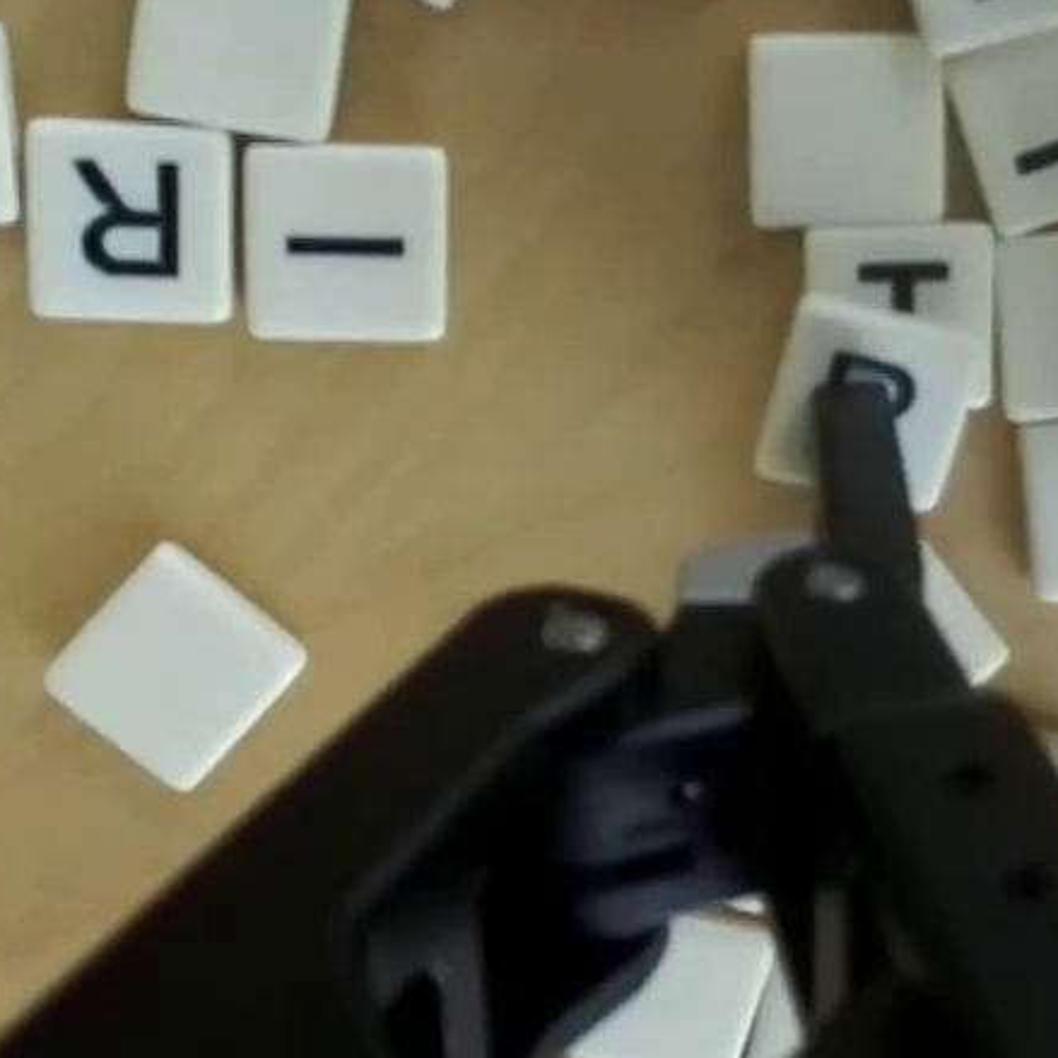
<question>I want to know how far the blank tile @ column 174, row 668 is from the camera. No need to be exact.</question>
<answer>18 cm</answer>
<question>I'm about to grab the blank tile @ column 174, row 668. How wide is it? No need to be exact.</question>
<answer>2 cm</answer>
